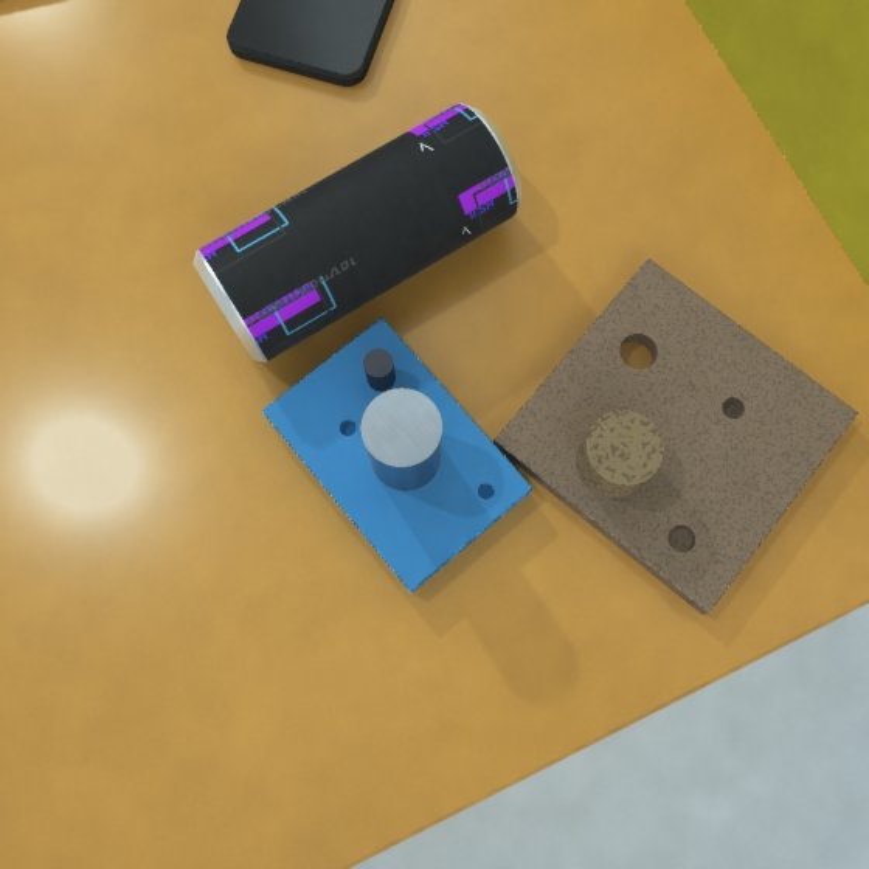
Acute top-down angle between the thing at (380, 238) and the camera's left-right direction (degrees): 33
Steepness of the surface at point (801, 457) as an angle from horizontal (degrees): 0
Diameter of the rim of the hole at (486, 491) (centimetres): 0.7
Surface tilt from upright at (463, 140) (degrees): 90
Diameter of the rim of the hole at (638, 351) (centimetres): 1.6
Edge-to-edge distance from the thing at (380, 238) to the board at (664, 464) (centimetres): 5.6
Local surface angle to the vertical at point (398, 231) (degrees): 49
